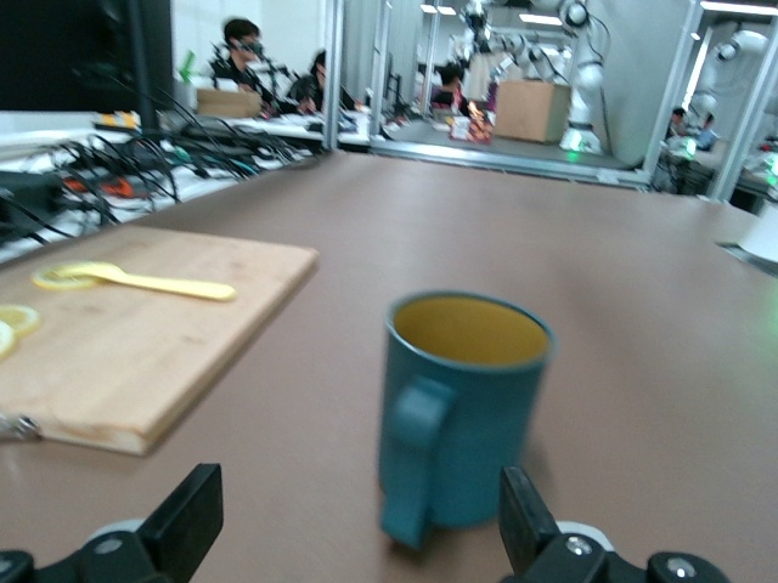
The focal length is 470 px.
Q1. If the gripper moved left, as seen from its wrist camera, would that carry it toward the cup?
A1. no

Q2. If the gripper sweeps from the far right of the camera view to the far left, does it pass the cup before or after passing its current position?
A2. before

